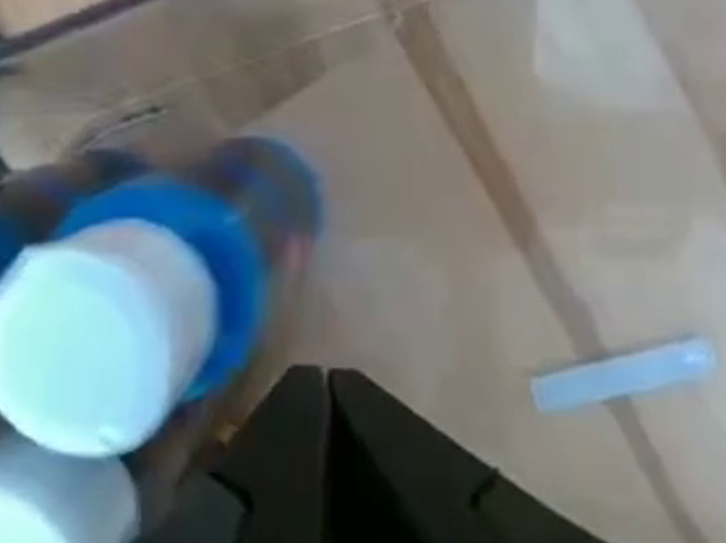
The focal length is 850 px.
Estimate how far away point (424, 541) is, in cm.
6.5
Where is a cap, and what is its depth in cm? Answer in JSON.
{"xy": [40, 510], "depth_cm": 10.9}
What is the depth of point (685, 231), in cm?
18.0
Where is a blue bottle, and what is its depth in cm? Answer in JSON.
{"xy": [126, 317], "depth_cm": 9.9}
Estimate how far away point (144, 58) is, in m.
0.196
